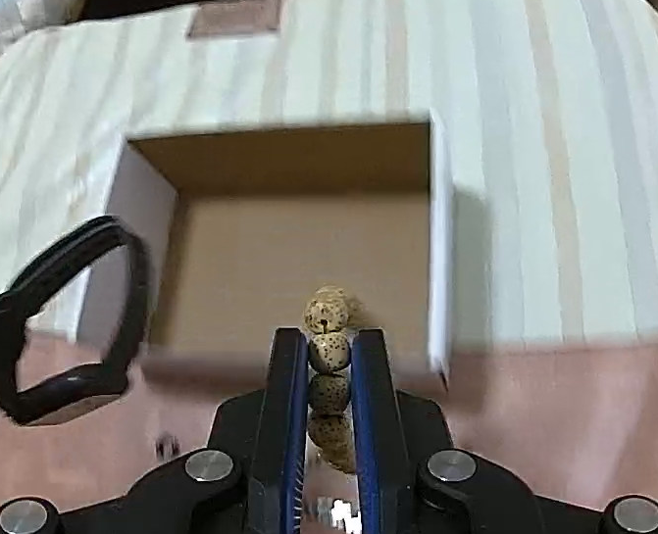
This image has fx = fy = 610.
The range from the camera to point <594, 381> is 28.3cm.
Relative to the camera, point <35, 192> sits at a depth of 41.3cm.
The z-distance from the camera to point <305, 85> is 38.8cm.
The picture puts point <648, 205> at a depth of 30.4cm.
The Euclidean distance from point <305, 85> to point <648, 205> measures 23.0cm.
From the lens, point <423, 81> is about 36.7cm away.
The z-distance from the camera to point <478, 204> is 33.2cm.
